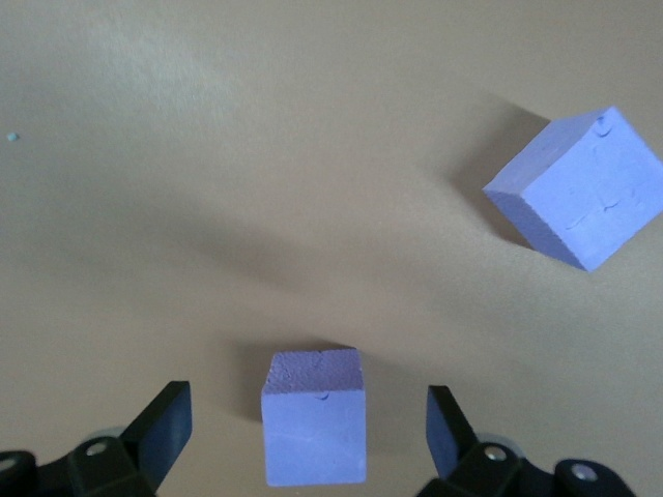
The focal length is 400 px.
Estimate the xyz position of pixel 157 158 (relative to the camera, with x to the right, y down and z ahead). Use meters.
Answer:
(-0.114, -0.061, 0.259)

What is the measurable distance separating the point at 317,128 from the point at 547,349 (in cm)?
22.1

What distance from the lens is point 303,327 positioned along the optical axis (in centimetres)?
28.0

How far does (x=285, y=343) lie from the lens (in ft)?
0.926

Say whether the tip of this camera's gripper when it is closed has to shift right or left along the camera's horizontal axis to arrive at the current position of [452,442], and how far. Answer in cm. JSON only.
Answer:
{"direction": "right", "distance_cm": 4.4}

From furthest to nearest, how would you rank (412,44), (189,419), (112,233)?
1. (112,233)
2. (412,44)
3. (189,419)

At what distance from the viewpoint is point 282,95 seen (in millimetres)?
252

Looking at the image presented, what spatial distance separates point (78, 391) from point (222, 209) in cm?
17.3

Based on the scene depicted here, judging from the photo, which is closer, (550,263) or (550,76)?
(550,76)

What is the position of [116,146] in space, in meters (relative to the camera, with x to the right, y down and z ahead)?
(-0.141, -0.069, 0.257)

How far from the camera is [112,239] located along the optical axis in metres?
0.268

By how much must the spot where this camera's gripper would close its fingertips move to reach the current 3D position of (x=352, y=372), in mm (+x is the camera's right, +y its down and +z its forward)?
(21, 12, 84)

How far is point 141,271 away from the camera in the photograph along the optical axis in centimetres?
27.2

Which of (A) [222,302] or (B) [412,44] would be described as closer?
(B) [412,44]

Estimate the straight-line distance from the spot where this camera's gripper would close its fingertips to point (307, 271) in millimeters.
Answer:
119

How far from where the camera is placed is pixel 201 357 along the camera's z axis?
28.4 centimetres

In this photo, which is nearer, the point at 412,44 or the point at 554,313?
the point at 412,44

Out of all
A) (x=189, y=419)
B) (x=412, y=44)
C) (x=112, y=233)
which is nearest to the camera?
(x=189, y=419)

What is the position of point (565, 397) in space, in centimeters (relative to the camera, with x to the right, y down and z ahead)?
(16.8, 10.5, 29.0)

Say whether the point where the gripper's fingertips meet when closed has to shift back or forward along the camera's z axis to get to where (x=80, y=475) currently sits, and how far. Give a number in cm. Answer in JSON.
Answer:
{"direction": "back", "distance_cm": 7.1}

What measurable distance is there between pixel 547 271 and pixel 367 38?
19.3 centimetres

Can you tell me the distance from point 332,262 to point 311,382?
7.9 cm

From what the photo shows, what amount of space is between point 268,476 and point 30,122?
26.7cm

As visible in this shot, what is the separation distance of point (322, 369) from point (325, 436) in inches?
1.58

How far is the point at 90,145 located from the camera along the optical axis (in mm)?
257

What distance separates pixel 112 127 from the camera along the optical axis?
0.255 meters

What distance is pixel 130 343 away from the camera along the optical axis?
0.282 metres
